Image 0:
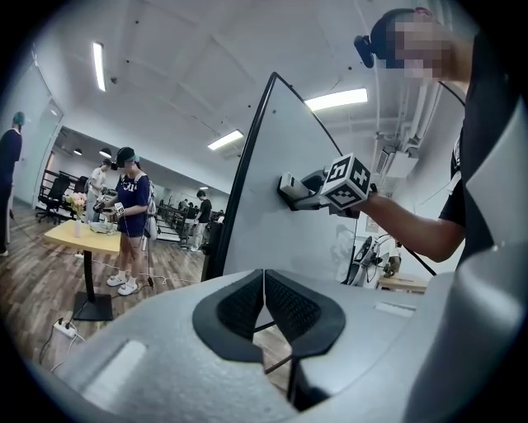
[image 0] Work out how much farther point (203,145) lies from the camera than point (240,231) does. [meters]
My estimate is 3.35 m.
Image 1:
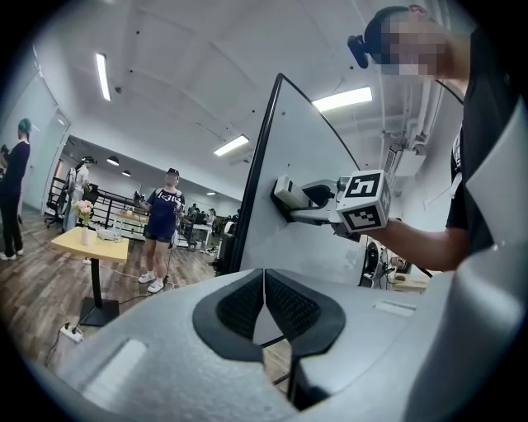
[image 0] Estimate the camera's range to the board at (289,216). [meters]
The camera is 0.38 m from the board at (289,216).
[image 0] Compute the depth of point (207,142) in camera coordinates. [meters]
3.55 m, roughly.
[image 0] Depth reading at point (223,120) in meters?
Its depth is about 2.86 m.
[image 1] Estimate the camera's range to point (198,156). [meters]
Depth: 3.64 m.
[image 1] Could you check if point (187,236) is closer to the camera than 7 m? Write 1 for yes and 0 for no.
1
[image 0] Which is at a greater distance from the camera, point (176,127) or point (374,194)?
Point (176,127) is more distant.
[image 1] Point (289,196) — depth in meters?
I'd say 0.26 m.
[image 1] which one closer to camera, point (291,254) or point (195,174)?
I'd say point (291,254).
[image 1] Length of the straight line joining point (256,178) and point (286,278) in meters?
I get 0.21 m.
